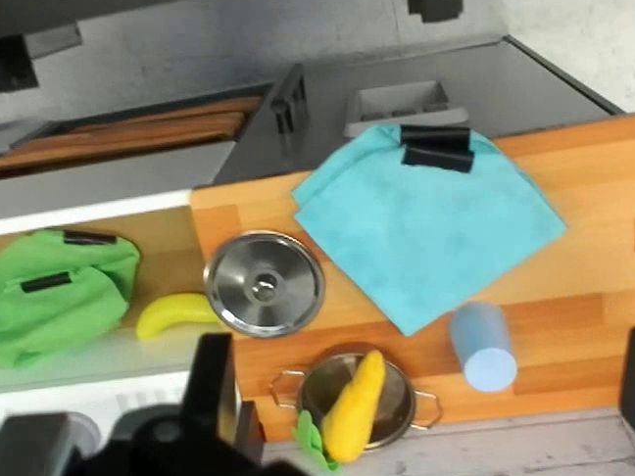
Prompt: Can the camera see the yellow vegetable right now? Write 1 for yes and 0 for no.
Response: 1

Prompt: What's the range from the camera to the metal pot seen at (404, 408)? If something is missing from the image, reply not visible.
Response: About 60.7 cm

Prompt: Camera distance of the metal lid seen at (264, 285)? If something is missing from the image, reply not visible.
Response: About 59.2 cm

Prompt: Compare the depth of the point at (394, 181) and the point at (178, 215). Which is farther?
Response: The point at (178, 215)

